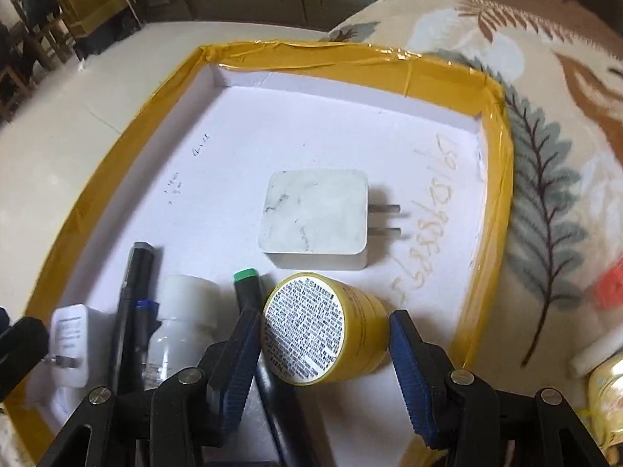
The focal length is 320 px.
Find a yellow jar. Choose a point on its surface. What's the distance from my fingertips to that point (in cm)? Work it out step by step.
Where the fingertips would meet: pixel (327, 329), depth ≈ 12.9 cm
Yellow jar: pixel (312, 333), depth ≈ 10.2 cm
Ahead = object depth - fingertip depth = 10.2 - 12.9 = -2.7 cm
Right of the fingertips ≈ -0.5 cm
Down from the fingertips ≈ -0.6 cm
Distance = sqrt(ahead^2 + right^2 + down^2) = sqrt((-2.7)^2 + (-0.5)^2 + (-0.6)^2) = 2.8 cm
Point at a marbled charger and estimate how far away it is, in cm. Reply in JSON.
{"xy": [314, 220], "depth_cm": 14.1}
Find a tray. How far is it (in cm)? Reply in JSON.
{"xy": [496, 139], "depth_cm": 13.5}
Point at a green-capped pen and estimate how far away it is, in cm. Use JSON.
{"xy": [296, 445], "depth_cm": 11.2}
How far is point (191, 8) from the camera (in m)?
1.297
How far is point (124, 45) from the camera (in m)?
1.474
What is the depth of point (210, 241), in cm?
17.1
